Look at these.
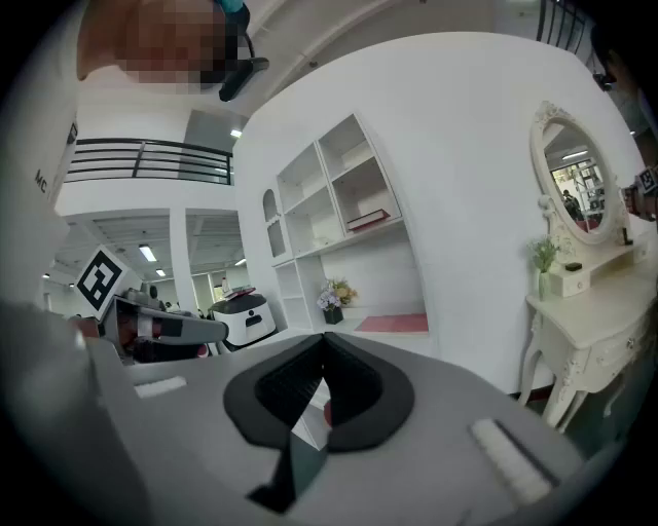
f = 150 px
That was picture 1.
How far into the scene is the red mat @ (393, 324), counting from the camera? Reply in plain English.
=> Approximately 0.83 m.
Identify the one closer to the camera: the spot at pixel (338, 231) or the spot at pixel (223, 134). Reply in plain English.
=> the spot at pixel (338, 231)
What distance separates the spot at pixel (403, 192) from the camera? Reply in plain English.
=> The spot at pixel (403, 192) sits about 0.83 m away.
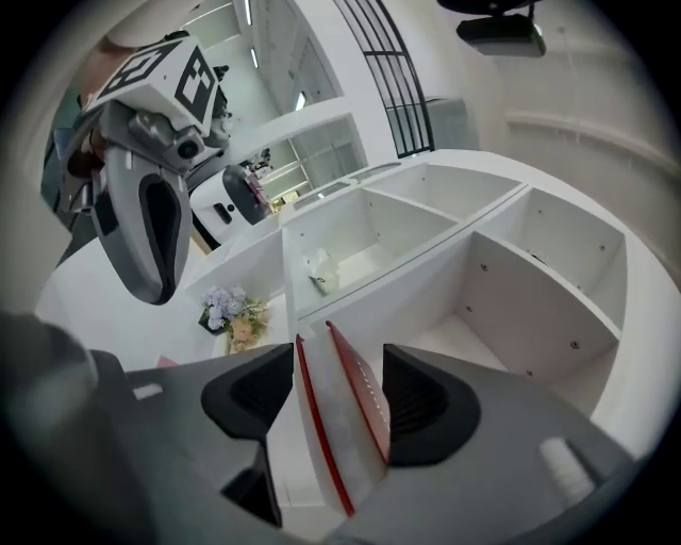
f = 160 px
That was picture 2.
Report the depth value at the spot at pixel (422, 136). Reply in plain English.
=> I'd estimate 2.17 m.
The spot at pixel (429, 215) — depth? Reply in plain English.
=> Around 0.31 m.
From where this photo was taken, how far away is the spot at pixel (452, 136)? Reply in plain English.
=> About 2.54 m from the camera.
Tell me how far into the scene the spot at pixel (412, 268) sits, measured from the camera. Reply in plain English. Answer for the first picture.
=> 0.86 m.
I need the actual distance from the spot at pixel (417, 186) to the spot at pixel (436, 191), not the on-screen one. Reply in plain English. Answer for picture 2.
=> About 0.09 m, straight-line.
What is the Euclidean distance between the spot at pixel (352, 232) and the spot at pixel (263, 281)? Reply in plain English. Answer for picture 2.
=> 0.42 m
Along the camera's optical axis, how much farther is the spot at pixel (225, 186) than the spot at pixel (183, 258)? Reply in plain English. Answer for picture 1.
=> Estimated 0.65 m.
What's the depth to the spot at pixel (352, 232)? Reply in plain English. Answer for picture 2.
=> I'd say 0.64 m.
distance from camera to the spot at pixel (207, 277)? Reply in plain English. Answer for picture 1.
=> Maybe 5.28 m.
